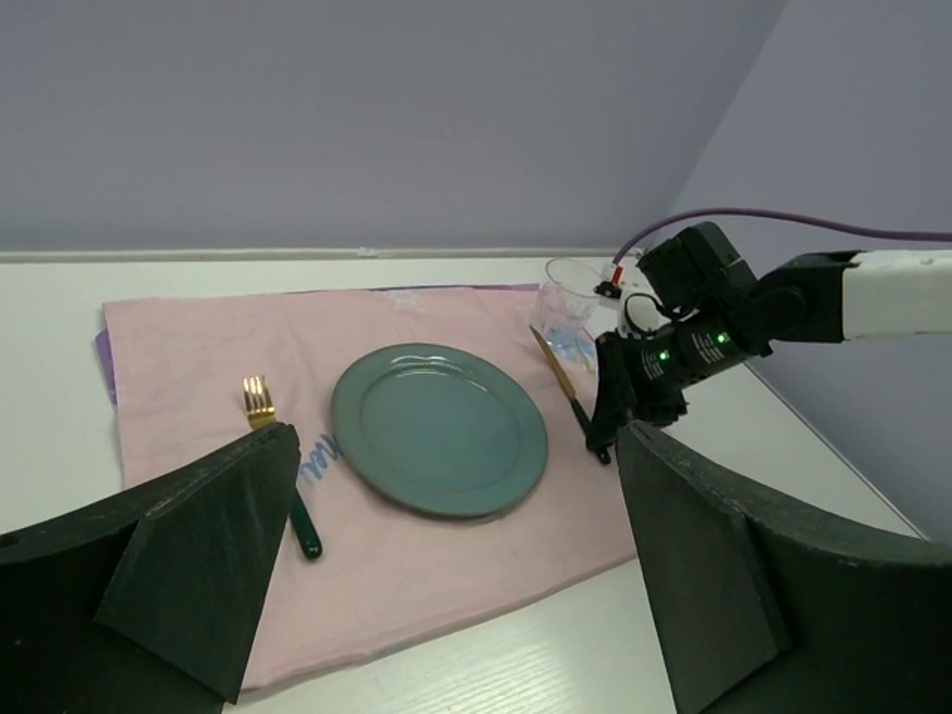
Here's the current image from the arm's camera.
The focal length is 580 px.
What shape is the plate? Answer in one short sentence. The plate is round.
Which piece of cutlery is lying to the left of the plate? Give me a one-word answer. Fork
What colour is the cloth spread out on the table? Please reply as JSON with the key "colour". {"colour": "pink"}
Any idea how wide the plate seen at (441, 427) is? about 221 mm
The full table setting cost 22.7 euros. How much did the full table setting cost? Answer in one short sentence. The full table setting cost 22.7 euros.
what depth is the plate seen at (441, 427) at about 587 mm
